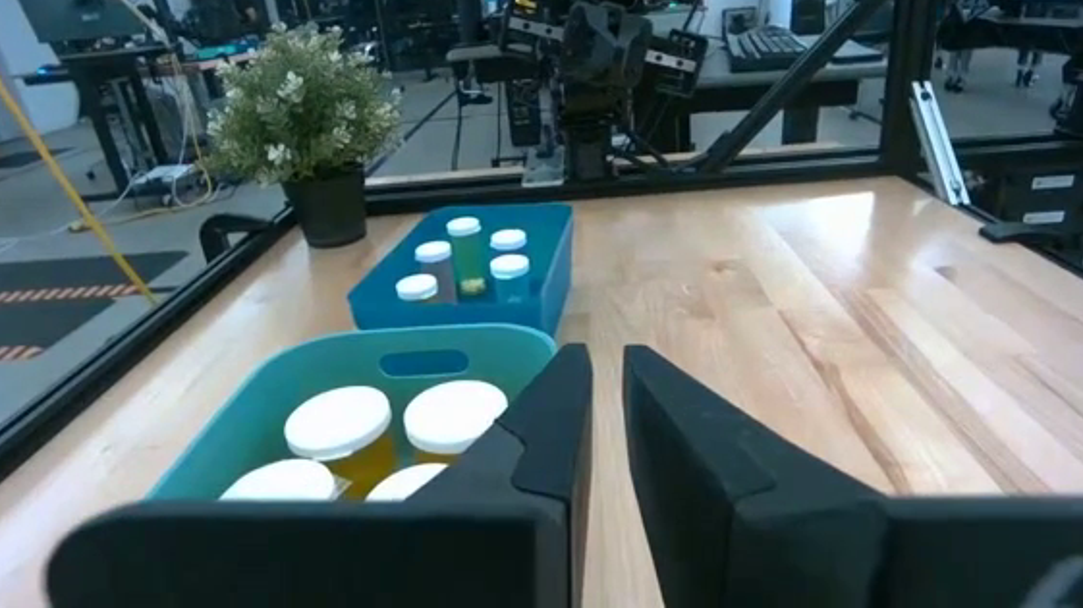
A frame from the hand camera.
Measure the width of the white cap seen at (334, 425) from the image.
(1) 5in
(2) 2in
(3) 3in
(2) 2in

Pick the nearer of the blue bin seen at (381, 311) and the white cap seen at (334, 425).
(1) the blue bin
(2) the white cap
(2) the white cap

